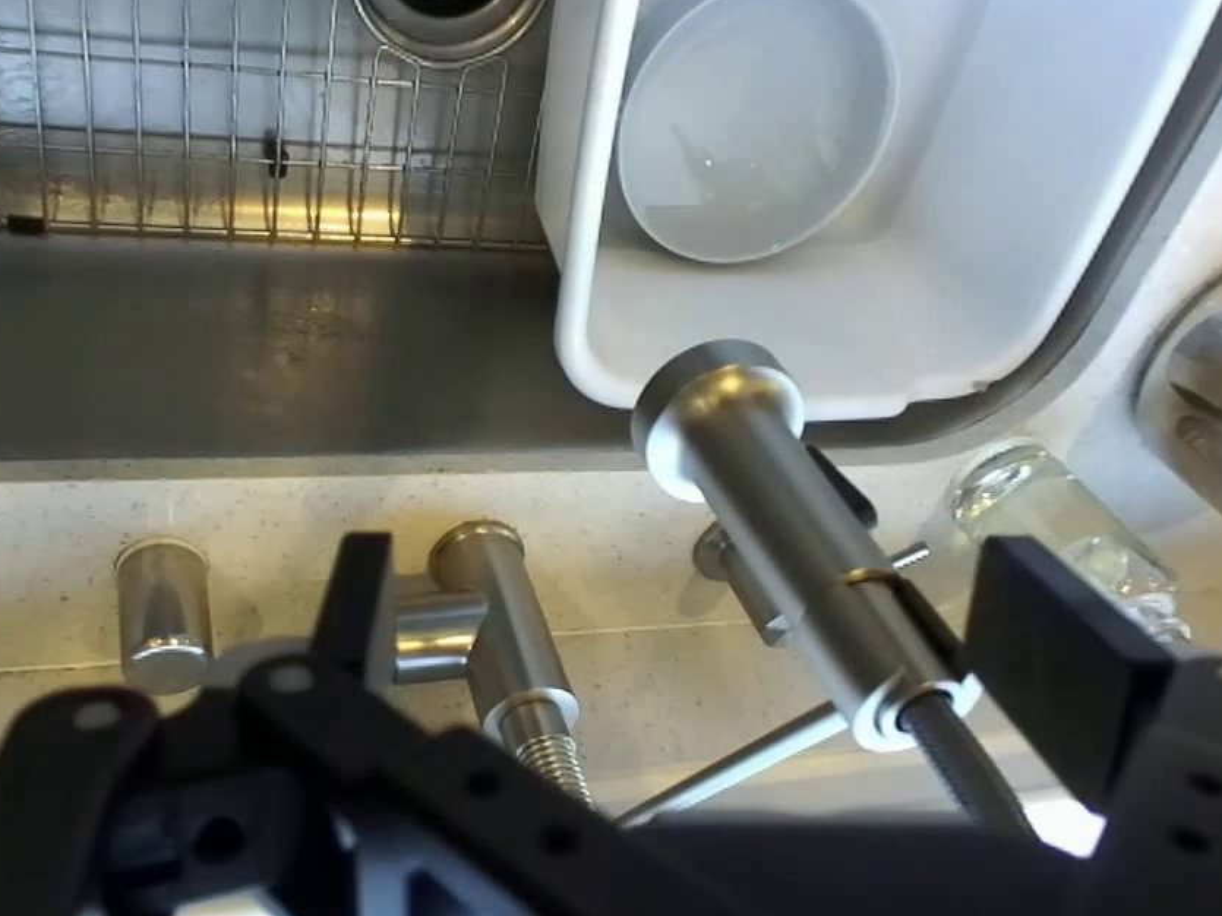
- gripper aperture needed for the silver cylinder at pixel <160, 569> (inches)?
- Best guess: 1.7 in.
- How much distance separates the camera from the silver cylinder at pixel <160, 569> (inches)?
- It's roughly 20.5 in from the lens.
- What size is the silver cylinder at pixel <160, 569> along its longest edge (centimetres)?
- 7.7 cm end to end.
